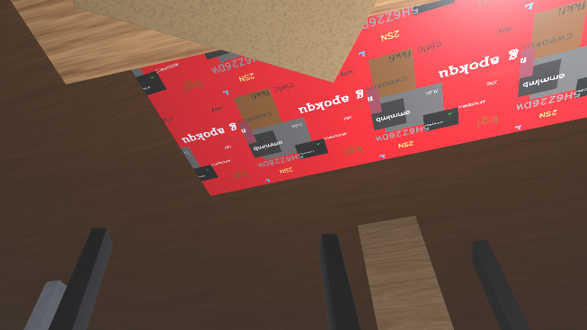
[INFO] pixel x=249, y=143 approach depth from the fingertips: 34.0 cm
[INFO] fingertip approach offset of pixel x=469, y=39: 33.0 cm
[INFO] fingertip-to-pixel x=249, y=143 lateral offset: right: 1.3 cm
